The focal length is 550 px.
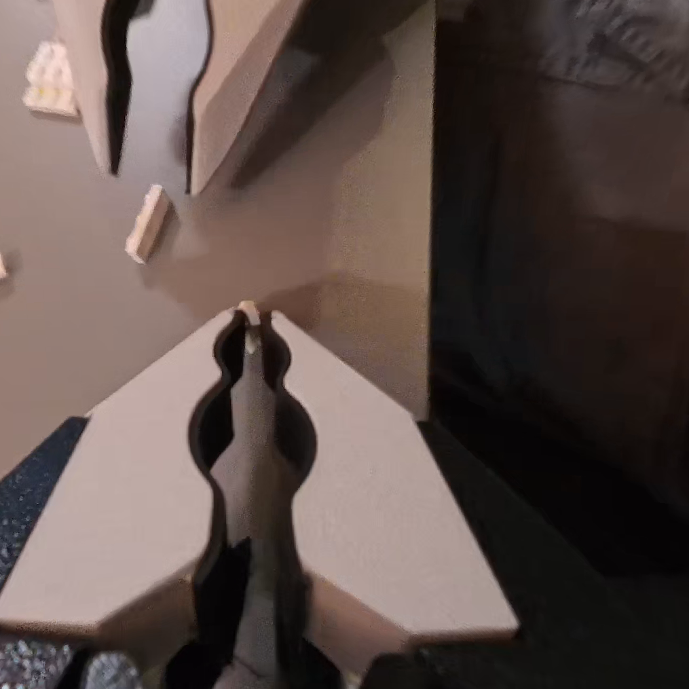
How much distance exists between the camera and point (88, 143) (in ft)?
0.61

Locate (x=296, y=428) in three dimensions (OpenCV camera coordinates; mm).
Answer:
(-10, 16, 100)

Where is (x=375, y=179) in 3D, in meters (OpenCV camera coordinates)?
(0.007, -0.049, 0.170)

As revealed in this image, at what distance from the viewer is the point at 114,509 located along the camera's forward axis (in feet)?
0.24

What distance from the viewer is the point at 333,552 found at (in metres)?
0.07

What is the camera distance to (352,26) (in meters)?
0.19

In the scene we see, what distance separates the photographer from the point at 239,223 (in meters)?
0.17

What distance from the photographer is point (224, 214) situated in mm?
171

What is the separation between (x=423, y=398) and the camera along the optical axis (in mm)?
146

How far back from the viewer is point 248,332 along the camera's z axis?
0.15 m

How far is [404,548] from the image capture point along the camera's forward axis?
0.244 feet
